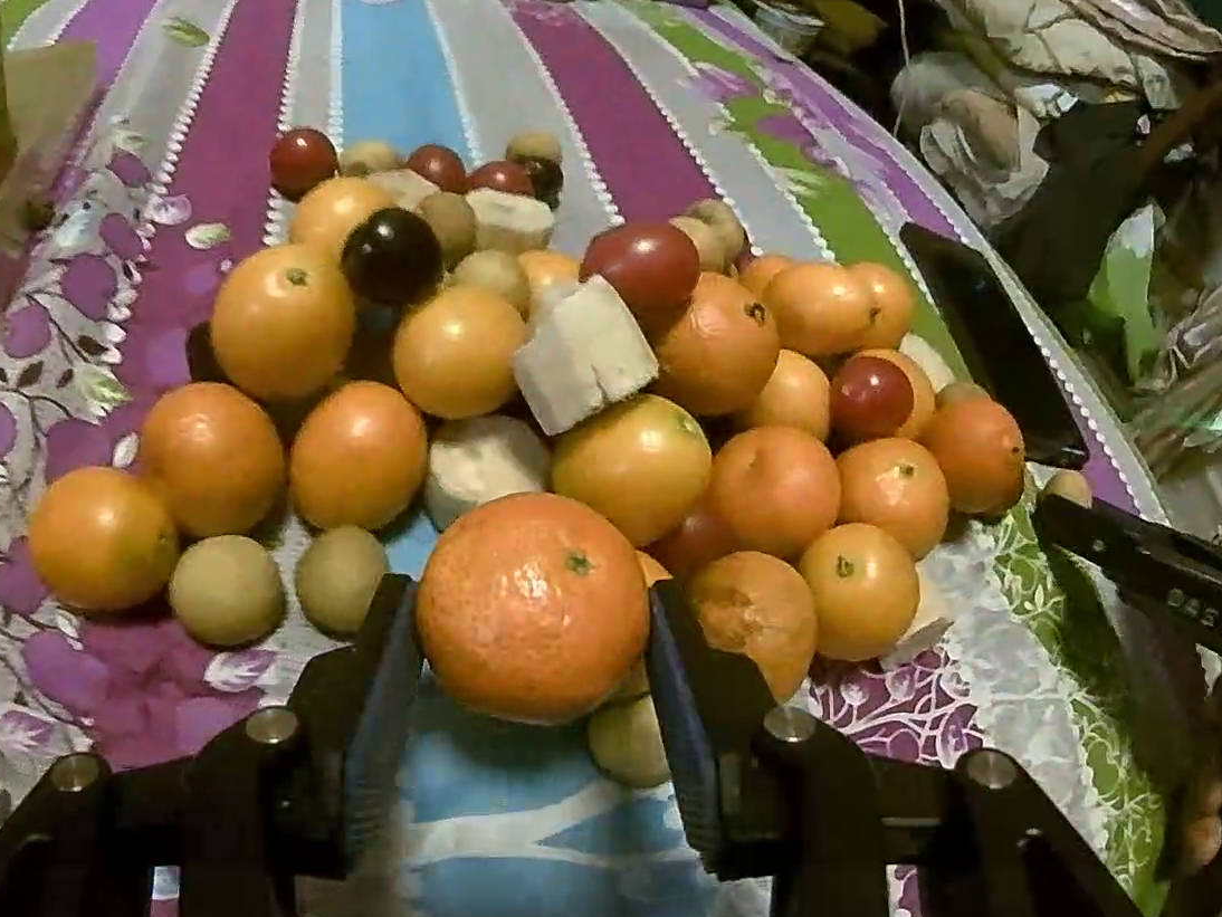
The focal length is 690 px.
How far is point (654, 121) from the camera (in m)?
0.355
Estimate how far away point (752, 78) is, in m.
0.435
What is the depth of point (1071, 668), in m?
0.192
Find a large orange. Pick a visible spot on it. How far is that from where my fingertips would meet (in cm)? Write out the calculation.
Where the fingertips would meet: at (540, 603), depth ~ 13.1 cm
Large orange: at (532, 617), depth ~ 10.0 cm
Ahead = object depth - fingertip depth = 10.0 - 13.1 = -3.1 cm
Right of the fingertips ~ -0.1 cm
Down from the fingertips ~ -0.6 cm
Distance = sqrt(ahead**2 + right**2 + down**2) = sqrt((-3.1)**2 + (-0.1)**2 + (-0.6)**2) = 3.2 cm
